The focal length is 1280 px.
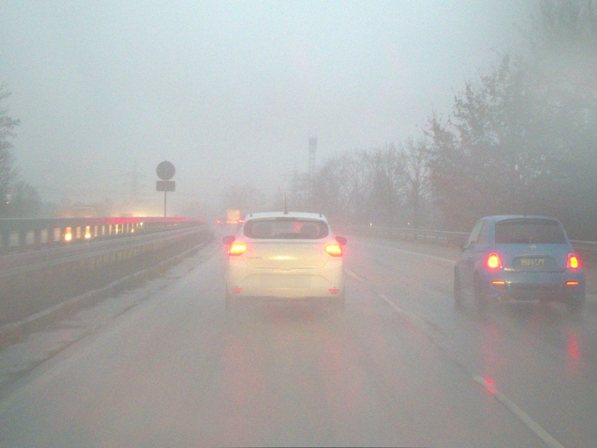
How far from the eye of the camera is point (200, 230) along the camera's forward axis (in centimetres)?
1700

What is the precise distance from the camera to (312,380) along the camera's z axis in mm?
16967

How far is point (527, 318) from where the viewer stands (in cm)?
1796

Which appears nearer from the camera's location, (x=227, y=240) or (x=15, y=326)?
(x=15, y=326)

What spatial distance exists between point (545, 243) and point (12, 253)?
8176 millimetres

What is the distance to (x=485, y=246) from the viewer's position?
59.1 feet

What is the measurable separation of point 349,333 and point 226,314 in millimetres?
1665

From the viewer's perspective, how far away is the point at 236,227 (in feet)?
56.3

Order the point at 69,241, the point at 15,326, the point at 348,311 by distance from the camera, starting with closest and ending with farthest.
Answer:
the point at 15,326
the point at 348,311
the point at 69,241

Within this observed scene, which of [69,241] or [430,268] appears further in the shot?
[69,241]

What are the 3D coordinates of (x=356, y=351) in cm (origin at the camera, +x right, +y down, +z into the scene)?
(77, 170, 1708)

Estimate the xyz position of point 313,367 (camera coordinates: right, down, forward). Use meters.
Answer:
(0.21, 1.90, 17.04)

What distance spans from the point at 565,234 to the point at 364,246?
2955 millimetres

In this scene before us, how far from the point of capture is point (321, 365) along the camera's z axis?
17.0 metres

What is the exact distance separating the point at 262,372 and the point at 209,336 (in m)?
0.85

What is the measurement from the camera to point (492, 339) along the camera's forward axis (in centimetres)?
1802

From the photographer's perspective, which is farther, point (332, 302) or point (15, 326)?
point (332, 302)

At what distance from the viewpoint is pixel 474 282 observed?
18.1 metres

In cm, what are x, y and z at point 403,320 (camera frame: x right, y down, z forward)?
(149, 136, 1806)

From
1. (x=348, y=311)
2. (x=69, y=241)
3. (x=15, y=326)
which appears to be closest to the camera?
(x=15, y=326)

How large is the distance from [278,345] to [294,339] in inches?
9.6

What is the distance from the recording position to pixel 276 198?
56.2 ft

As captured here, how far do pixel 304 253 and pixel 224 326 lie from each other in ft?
4.70
